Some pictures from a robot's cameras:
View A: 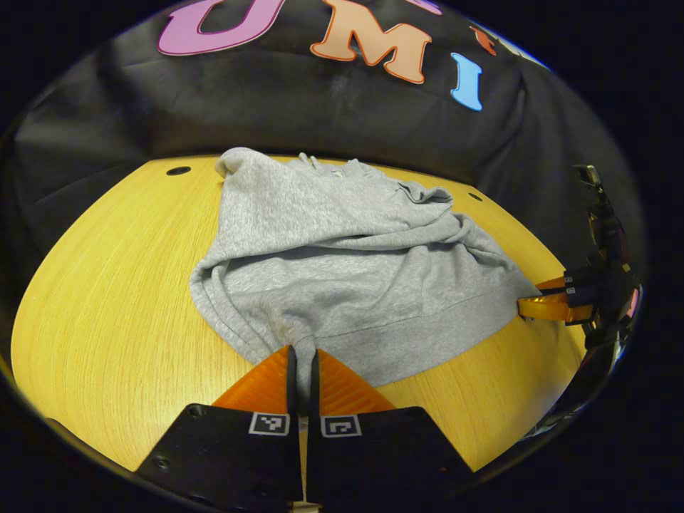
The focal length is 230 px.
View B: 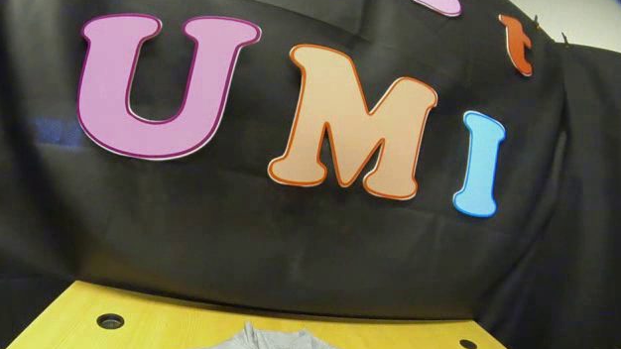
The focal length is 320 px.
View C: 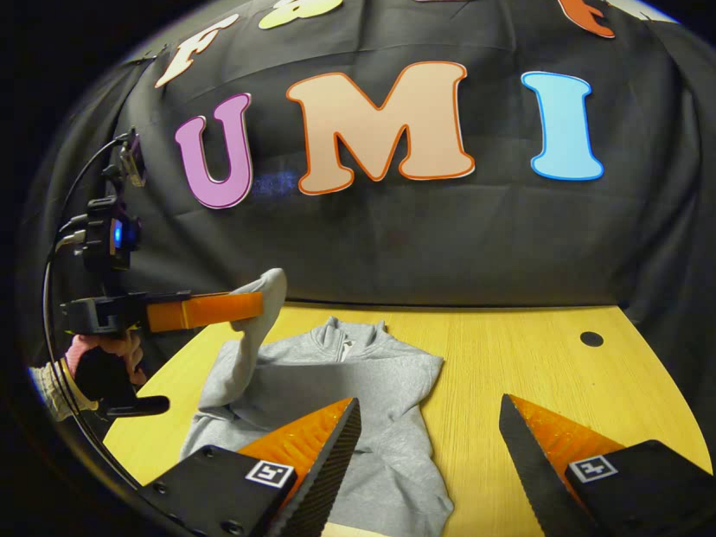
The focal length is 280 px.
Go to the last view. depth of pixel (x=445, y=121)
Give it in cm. 48.0
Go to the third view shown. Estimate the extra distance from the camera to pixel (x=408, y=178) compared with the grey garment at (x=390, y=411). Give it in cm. 18.7
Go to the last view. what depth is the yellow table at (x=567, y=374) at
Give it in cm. 37.8
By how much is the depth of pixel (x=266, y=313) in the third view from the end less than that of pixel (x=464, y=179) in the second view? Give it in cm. 54.4
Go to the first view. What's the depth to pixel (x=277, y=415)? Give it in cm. 6.1
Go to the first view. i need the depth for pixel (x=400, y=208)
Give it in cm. 32.2
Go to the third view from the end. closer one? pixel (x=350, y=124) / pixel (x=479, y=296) pixel (x=479, y=296)
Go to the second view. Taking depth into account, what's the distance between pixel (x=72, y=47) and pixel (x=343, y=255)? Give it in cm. 71.3
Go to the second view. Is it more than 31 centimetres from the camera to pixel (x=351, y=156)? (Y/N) Y.
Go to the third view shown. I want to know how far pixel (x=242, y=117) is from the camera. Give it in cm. 57.5
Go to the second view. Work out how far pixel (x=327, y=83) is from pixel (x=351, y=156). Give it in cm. 15.9
